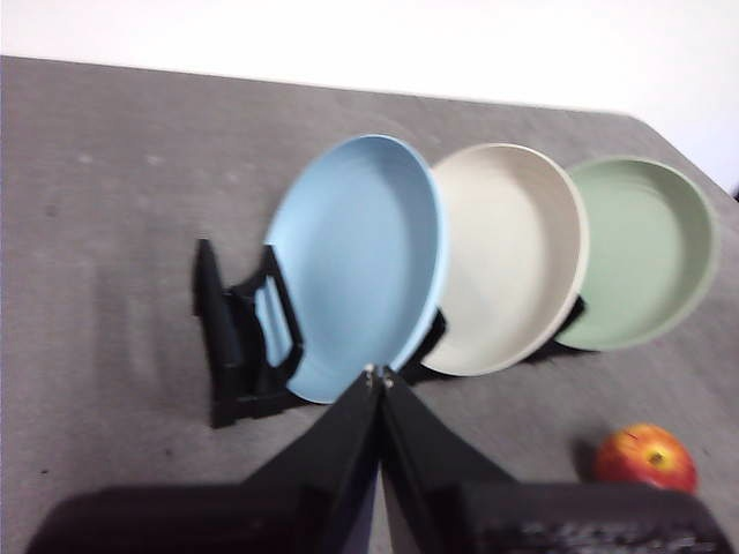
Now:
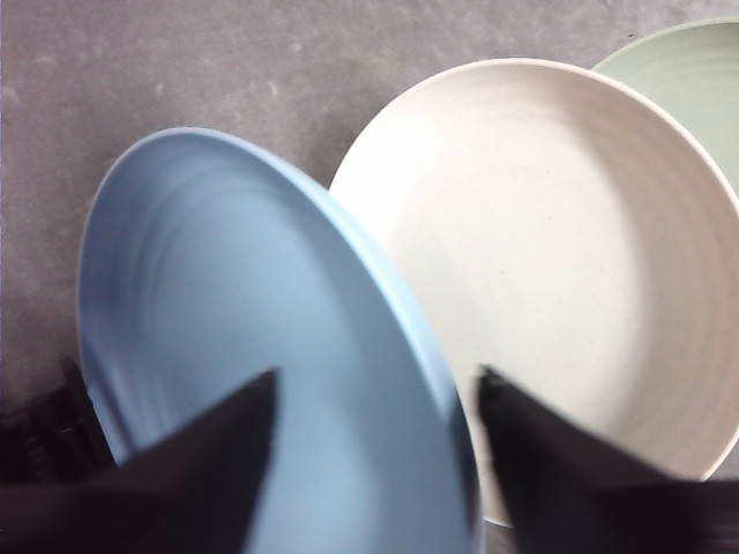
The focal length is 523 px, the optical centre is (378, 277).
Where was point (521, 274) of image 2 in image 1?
[496, 252]
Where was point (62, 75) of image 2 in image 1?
[256, 172]
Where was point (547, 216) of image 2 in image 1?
[509, 221]
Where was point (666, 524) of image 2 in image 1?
on the gripper
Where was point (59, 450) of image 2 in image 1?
[241, 314]
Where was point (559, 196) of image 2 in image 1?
[514, 210]
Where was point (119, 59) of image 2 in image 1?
[285, 170]
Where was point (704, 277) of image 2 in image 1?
[573, 223]
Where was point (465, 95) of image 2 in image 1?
[469, 164]
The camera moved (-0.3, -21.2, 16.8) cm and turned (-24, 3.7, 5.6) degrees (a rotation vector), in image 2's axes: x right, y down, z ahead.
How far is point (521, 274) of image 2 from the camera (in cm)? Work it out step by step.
Match in image 1: (496, 252)
Lens distortion: small
With the camera's turn undone = (496, 252) rotated by (24, -3.7, -5.6) degrees = (458, 4)
Disparity in y = 4 − 274 = -270 px
Pixels from centre = 4 − 277 = -273 px
Depth = (focal length × move down − pixels from centre × move ahead) ÷ disparity = (523 × (-21.2) − (-273) × 16.8) ÷ (-270) = (-11087.6 − (-4586.4)) ÷ (-270) = -6501.2 ÷ (-270) = 24.1 cm
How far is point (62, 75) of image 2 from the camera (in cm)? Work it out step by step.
Match in image 1: (256, 172)
Lens distortion: small
With the camera's turn undone = (256, 172) rotated by (24, -3.7, -5.6) degrees = (167, -80)
Disparity in y = -80 − 75 = -155 px
Pixels from centre = -80 − 277 = -357 px
Depth = (focal length × move down − pixels from centre × move ahead) ÷ disparity = (523 × (-21.2) − (-357) × 16.8) ÷ (-155) = (-11087.6 − (-5997.6)) ÷ (-155) = -5090 ÷ (-155) = 32.8 cm
